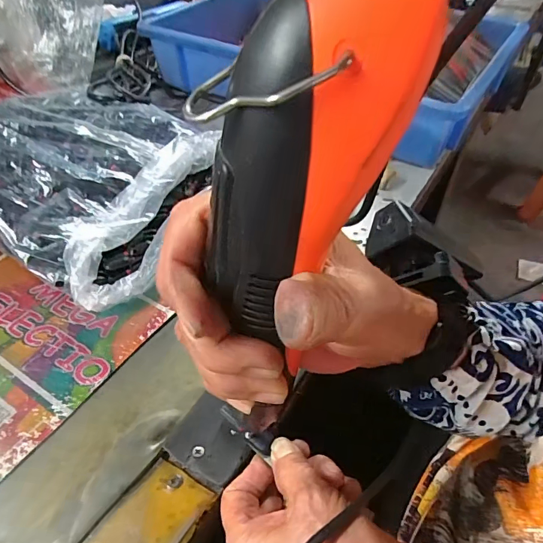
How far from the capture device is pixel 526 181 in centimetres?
163.5

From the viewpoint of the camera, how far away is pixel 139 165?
425mm

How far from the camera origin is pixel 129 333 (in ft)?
1.078

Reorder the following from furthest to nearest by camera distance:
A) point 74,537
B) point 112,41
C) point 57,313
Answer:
point 112,41 > point 57,313 > point 74,537

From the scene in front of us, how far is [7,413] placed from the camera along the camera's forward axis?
0.282m

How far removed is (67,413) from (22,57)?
0.499 metres

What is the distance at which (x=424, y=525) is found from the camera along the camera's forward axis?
310 mm

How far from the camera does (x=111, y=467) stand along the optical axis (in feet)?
0.816

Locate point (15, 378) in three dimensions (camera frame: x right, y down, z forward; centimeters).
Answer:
(-18.6, 8.0, 30.2)

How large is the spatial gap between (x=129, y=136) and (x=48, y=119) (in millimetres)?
76

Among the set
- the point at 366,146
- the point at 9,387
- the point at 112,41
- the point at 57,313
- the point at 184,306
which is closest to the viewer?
the point at 366,146

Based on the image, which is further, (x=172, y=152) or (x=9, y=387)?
(x=172, y=152)

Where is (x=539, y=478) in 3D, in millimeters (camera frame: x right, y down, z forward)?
(146, 113, 218)

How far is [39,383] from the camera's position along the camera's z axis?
0.298m

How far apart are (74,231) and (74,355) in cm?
10.1

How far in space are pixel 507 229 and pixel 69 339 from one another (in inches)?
60.63

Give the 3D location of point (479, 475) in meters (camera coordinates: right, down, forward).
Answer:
(0.160, 0.158, 0.309)

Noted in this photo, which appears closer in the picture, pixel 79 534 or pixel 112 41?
pixel 79 534

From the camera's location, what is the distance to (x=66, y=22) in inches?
21.84

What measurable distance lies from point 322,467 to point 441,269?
12.8cm

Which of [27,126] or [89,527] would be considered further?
[27,126]

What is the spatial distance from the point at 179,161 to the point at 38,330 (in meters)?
0.195

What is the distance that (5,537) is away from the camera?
225mm
